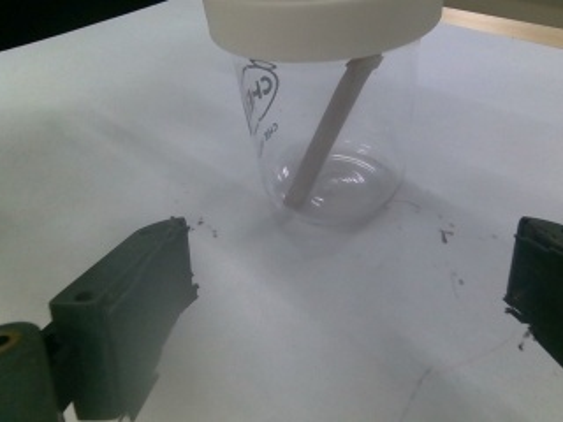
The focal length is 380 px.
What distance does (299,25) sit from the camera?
0.103 metres

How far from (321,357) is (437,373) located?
0.040 meters

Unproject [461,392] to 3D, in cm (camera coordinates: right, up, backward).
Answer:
(5.9, -6.0, -12.0)

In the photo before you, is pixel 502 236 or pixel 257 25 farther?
pixel 502 236

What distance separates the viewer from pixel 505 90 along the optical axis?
0.810ft

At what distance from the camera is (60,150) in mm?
264

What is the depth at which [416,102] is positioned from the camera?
25.0 centimetres

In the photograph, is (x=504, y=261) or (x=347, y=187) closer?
(x=504, y=261)

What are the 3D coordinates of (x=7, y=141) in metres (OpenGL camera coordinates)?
(-0.189, 0.048, -0.282)

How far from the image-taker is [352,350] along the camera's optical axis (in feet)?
0.446

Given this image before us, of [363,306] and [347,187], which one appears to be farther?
[347,187]

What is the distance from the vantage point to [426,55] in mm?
300

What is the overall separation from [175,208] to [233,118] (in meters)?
0.089

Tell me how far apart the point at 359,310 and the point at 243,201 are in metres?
0.086

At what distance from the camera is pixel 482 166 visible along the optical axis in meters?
0.196

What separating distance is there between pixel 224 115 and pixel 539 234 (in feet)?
0.743

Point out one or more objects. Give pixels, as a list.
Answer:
- pale straw [326,132]

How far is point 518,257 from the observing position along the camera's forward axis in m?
0.087
